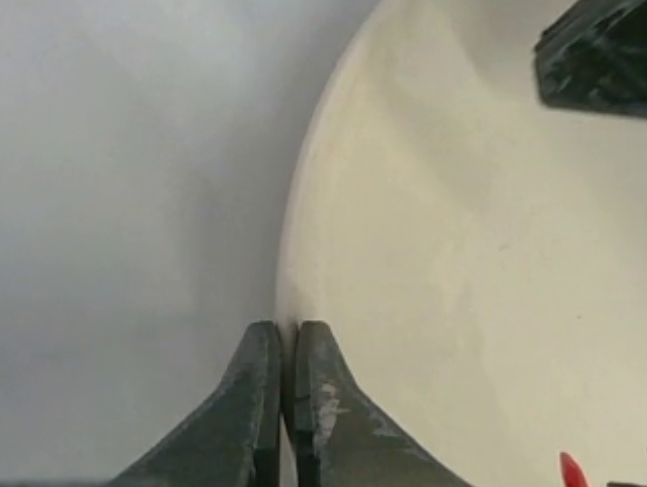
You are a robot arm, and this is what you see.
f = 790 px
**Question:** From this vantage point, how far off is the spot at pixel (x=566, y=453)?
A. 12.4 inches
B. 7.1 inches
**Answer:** B. 7.1 inches

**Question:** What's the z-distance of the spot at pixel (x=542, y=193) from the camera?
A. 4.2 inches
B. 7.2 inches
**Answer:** B. 7.2 inches

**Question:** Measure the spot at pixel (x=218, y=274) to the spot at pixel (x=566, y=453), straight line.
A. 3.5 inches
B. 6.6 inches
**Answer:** A. 3.5 inches

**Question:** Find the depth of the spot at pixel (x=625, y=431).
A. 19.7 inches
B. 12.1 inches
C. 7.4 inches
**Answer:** C. 7.4 inches

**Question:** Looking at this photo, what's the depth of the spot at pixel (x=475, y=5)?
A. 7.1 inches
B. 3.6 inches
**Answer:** A. 7.1 inches

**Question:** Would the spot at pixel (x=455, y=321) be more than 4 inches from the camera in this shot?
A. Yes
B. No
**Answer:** A. Yes

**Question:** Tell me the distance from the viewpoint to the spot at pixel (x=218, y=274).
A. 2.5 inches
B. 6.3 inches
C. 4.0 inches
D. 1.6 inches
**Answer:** B. 6.3 inches

